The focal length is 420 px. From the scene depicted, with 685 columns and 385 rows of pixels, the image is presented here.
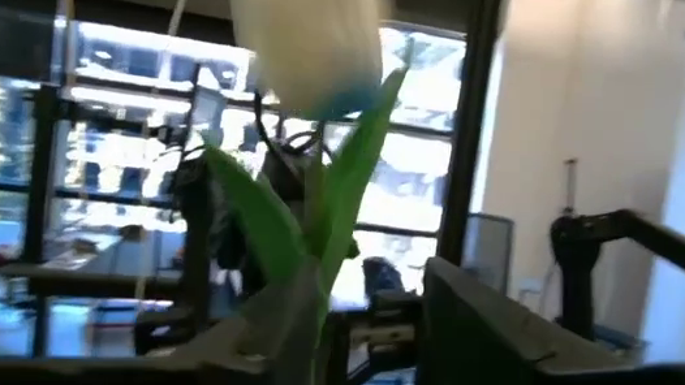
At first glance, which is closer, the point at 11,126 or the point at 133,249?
the point at 133,249

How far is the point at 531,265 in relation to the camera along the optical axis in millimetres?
3560

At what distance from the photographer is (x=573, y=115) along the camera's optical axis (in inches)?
137.51

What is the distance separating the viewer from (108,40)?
3101mm

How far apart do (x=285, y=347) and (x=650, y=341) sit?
3.932 metres

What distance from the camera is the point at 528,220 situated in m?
3.568

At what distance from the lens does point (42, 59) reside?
2.848m

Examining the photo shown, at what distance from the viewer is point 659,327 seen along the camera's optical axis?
3049 mm

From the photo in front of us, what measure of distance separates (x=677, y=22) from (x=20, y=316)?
5445 millimetres

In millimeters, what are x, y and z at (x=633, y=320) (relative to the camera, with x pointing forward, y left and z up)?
(3229, -2238, -988)

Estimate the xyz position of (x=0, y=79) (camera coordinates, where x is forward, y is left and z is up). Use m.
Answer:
(2.880, 2.377, 0.783)

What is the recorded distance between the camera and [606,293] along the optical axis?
3493mm

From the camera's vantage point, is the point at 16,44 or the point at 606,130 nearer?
the point at 16,44

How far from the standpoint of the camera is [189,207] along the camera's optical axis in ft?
1.919

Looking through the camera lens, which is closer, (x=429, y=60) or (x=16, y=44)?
(x=16, y=44)

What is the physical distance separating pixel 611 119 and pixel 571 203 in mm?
760

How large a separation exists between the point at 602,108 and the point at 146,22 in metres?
3.576
